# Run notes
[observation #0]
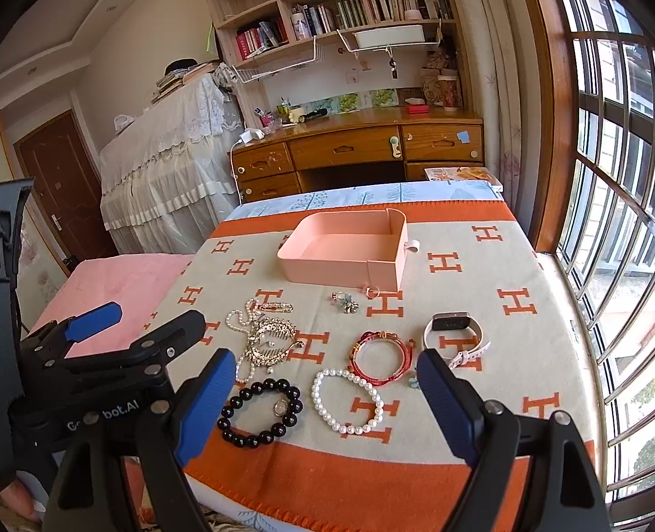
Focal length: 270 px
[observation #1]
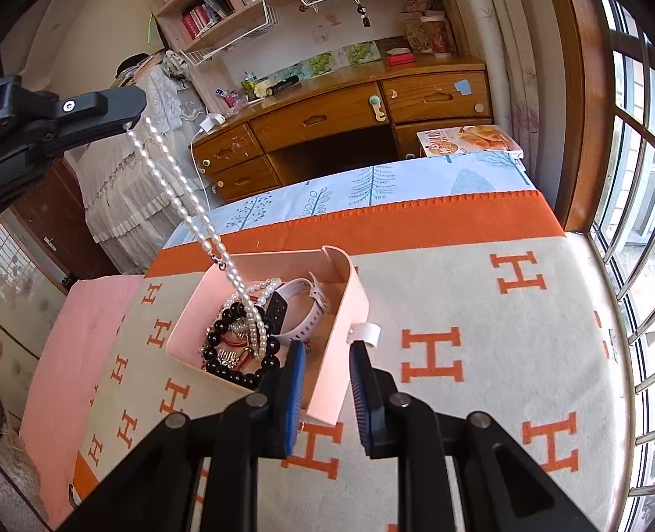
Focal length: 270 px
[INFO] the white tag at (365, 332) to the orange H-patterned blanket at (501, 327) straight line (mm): 107
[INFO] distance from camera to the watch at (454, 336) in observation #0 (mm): 266
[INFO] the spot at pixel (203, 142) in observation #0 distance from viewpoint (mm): 1227
